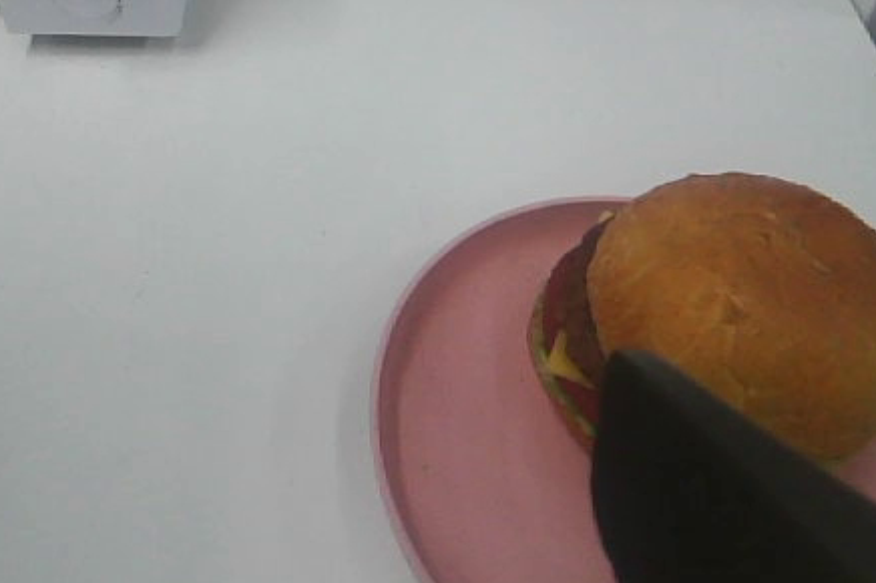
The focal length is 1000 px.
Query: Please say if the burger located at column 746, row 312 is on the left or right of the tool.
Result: right
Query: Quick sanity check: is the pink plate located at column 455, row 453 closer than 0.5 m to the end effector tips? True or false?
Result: True
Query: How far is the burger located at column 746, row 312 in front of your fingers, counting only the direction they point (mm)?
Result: 155
